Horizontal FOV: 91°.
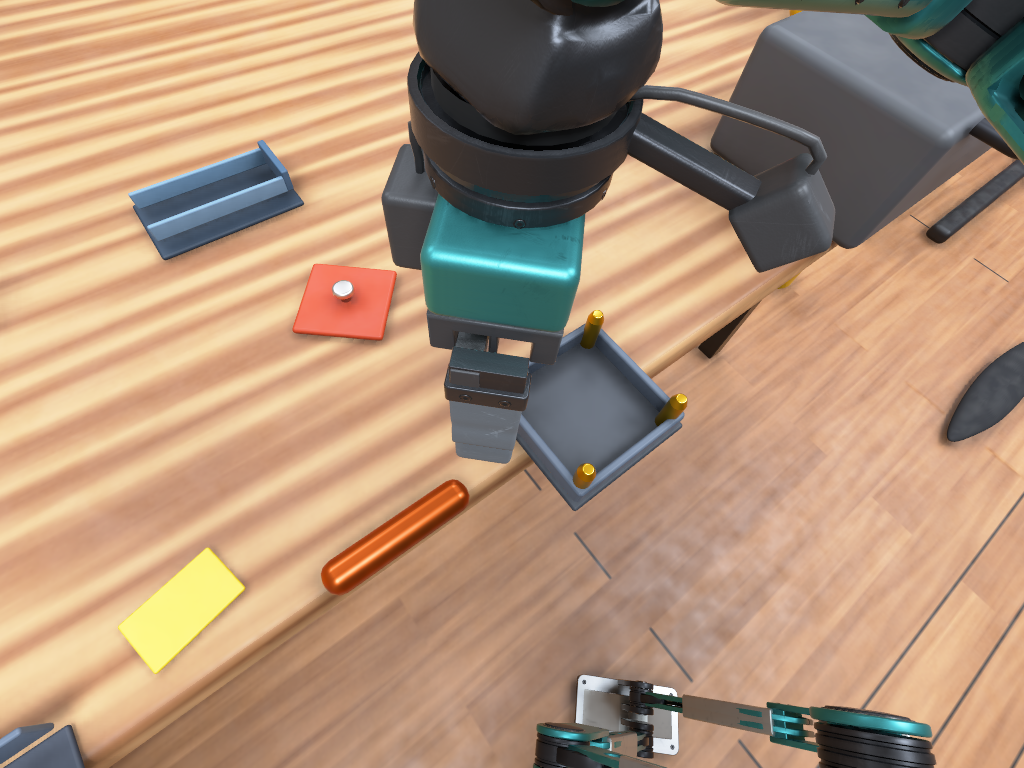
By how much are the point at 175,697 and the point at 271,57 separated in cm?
79.5

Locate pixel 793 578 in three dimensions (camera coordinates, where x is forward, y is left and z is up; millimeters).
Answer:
(1188, -670, -463)

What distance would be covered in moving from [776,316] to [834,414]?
34.9 cm

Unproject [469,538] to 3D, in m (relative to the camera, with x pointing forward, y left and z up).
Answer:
(1.175, 0.100, -0.364)

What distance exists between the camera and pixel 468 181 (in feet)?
0.461

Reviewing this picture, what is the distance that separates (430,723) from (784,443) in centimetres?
110.5

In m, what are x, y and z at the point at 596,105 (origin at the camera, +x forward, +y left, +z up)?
(0.126, -0.021, 0.070)

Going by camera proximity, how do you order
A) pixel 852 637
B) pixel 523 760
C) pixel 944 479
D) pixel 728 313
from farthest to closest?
pixel 944 479
pixel 852 637
pixel 523 760
pixel 728 313

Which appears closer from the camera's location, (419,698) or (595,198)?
(595,198)

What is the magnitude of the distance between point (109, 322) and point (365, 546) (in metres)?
0.355

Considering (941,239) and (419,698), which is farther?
(941,239)

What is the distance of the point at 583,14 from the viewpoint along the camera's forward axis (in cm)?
11.1

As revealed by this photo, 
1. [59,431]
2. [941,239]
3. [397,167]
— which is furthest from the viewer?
[941,239]

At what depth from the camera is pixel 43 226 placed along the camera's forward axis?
0.541 meters

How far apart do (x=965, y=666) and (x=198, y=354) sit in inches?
63.53

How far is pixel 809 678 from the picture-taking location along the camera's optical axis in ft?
3.567

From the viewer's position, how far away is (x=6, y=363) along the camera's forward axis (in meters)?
0.460

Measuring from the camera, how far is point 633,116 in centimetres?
14.2

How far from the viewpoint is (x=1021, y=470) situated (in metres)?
1.378

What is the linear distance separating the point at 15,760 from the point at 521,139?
1.592 feet

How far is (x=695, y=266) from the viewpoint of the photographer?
587 mm

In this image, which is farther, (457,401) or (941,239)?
(941,239)

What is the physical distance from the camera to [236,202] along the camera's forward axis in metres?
0.548
